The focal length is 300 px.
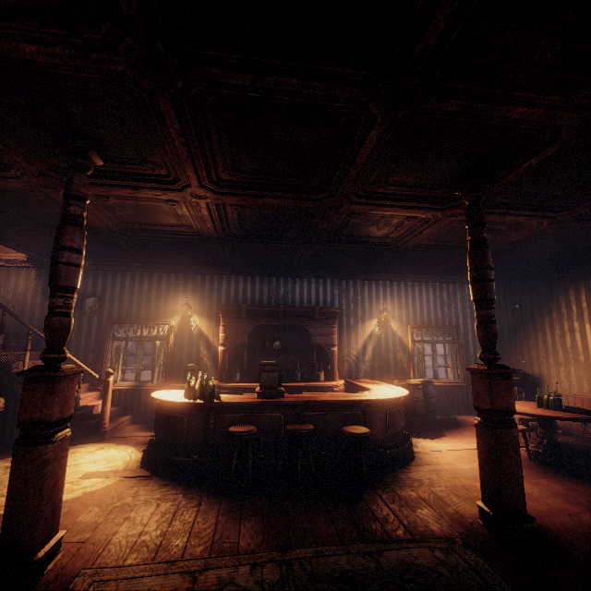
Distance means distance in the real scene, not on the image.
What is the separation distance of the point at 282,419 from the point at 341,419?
101 cm

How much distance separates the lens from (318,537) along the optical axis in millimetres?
2943

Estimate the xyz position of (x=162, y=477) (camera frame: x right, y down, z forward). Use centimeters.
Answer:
(-190, 262, 424)

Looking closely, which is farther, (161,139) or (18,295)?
(18,295)

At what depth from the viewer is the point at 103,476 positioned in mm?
4234

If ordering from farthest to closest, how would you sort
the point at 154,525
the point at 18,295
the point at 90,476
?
the point at 18,295
the point at 90,476
the point at 154,525

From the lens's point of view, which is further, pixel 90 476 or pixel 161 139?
pixel 90 476

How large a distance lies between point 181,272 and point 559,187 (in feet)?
25.0

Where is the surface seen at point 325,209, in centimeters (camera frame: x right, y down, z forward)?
(46, -133, 454)

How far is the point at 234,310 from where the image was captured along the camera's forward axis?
294 inches

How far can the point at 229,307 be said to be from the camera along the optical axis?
7410mm

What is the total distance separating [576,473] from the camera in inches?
177

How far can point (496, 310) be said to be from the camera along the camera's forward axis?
28.7 feet

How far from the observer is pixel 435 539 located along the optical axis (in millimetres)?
2896

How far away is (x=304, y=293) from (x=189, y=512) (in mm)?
5689

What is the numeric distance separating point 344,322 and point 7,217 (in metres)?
7.32

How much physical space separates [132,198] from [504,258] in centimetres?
781

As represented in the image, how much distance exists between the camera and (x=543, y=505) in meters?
3.57

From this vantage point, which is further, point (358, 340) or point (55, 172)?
point (358, 340)

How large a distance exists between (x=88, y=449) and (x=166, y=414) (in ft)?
5.80

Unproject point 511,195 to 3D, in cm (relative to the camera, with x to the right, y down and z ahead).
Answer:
(298, -138, 408)

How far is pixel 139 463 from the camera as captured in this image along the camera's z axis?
185 inches

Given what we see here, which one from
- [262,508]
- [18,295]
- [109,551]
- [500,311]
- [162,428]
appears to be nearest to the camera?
[109,551]
